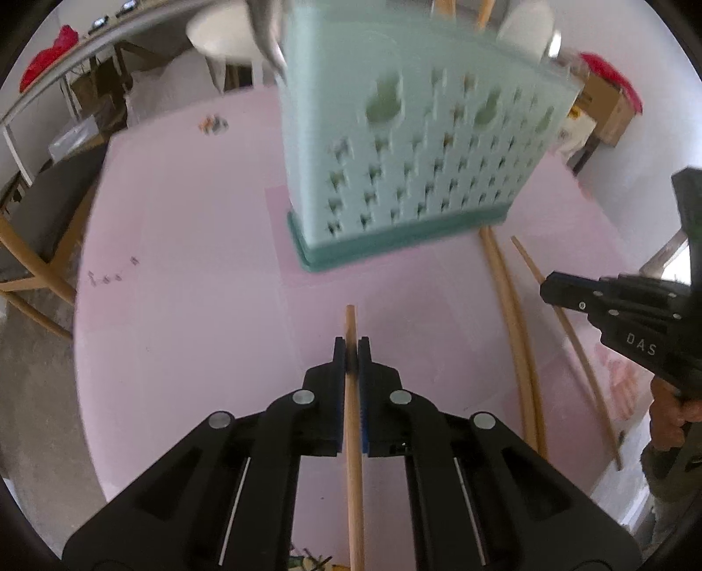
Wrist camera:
Depth check: is the spot at (249, 239) in front of the spot at (414, 117) from the camera's point of view? Return a boolean. false
Distance of the spot at (304, 200) from camera < 80 mm? Return a boolean. false
depth check: the spot at (261, 319) vs the spot at (196, 110), which is farther the spot at (196, 110)
Please tell me the depth of the spot at (412, 420) as seen from the camera. around 66 mm
Depth estimate for the spot at (490, 171), please. around 147 mm
